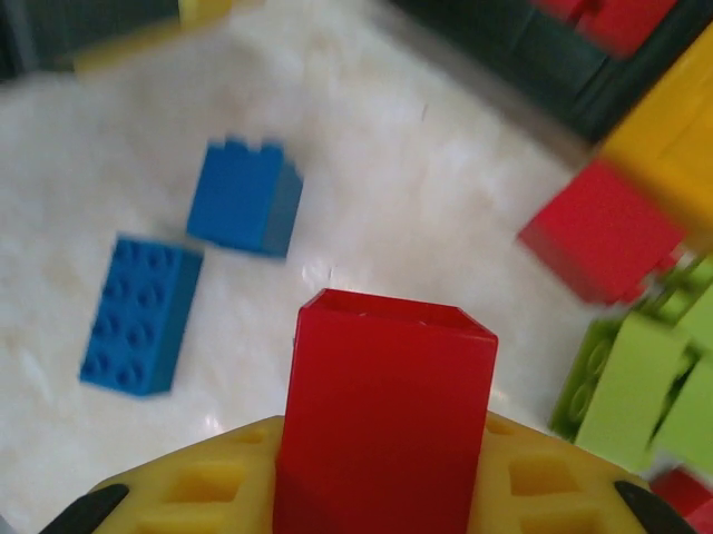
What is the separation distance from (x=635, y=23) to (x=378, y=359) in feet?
0.528

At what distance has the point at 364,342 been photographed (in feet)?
0.213

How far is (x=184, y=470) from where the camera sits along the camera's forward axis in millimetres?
68

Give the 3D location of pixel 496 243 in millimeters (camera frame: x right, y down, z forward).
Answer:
(58, -12, 181)

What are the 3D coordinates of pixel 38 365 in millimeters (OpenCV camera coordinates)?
(-150, 44, 204)

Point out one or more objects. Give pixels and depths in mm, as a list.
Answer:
- loose red brick [603,234]: 145 mm

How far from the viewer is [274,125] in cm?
20.5

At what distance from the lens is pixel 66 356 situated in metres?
0.203

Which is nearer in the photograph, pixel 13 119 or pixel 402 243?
pixel 402 243

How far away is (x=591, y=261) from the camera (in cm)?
14.5

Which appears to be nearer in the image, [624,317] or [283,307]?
[624,317]

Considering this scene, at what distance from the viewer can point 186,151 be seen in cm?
21.0

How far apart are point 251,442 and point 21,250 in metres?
0.206

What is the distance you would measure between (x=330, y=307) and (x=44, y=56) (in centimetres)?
8.1

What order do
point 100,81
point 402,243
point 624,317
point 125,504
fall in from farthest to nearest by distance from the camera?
point 100,81 > point 402,243 > point 624,317 > point 125,504

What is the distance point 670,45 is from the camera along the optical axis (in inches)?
4.97

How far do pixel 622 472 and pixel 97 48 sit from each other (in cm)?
12.8

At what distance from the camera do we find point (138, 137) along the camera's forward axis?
21.5cm
